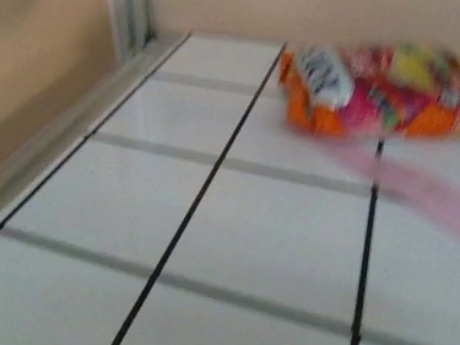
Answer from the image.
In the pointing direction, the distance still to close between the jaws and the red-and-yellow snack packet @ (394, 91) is 0.242 m.
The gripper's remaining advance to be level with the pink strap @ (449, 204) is 0.169 m.
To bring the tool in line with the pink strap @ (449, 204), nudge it right.
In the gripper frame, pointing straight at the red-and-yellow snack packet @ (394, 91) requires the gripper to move down.
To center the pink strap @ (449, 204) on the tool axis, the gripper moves 0.137 m right and 0.093 m down.
